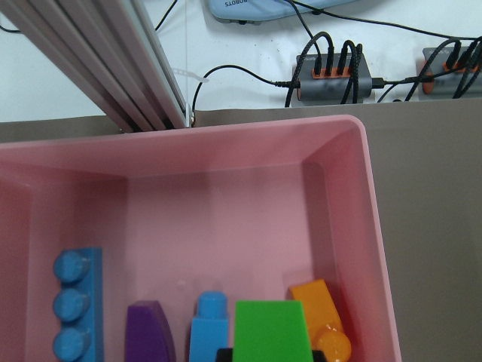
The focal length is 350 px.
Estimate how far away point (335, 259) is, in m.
0.337
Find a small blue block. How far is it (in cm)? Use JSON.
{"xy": [212, 325], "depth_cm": 29.8}
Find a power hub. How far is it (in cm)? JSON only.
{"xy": [338, 78], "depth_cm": 45.7}
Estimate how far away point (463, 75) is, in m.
0.412
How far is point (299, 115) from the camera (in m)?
0.371
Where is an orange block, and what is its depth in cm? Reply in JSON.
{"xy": [320, 312], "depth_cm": 29.5}
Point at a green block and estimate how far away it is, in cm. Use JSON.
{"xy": [271, 328], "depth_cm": 15.0}
